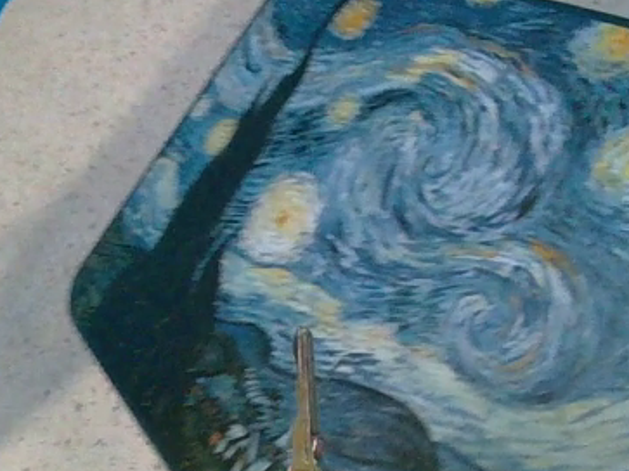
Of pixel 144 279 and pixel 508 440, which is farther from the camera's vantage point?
pixel 144 279

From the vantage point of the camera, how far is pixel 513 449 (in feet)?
0.348

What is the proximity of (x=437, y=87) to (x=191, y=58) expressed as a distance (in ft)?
0.781

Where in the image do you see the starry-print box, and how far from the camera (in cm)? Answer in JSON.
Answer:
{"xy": [532, 210], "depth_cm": 12.2}

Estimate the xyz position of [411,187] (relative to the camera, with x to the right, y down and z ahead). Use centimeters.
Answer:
(2.0, -1.0, 14.1)

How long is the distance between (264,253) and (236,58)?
0.068 meters

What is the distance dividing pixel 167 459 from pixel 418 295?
0.069 meters

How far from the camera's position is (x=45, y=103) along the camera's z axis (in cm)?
44.5

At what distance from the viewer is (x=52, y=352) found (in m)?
0.325

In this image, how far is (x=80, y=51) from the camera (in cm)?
44.5

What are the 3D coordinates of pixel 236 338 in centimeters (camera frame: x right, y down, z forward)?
(-1.8, 2.3, 15.2)

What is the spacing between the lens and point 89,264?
20.0 cm

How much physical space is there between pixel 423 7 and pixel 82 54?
13.23 inches

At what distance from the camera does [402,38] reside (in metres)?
0.161

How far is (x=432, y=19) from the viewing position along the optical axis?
157mm

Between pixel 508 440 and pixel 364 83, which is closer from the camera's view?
pixel 508 440

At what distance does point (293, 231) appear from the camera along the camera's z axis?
6.11 inches

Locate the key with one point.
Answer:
(304,409)
